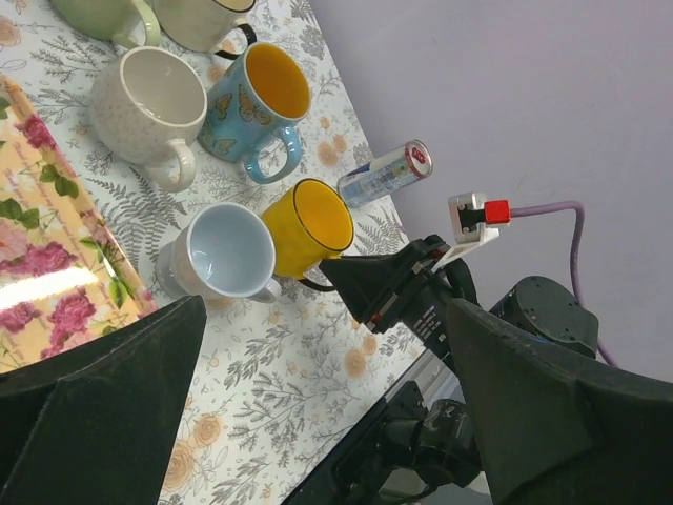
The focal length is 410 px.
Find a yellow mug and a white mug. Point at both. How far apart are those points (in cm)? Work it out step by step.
Yellow mug: at (317, 207), depth ~ 46.7 cm
White mug: at (221, 258), depth ~ 40.6 cm
Gap across the image ~ 10.9 cm
Depth gap = 46.7 - 40.6 = 6.1 cm
Total distance = sqrt(gap across the image**2 + depth gap**2) = sqrt(10.9**2 + 6.1**2) = 12.5 cm
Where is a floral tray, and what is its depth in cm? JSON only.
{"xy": [70, 288], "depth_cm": 34.4}
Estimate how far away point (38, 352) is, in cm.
31.9
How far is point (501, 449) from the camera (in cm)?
10.2
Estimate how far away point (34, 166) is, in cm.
34.8
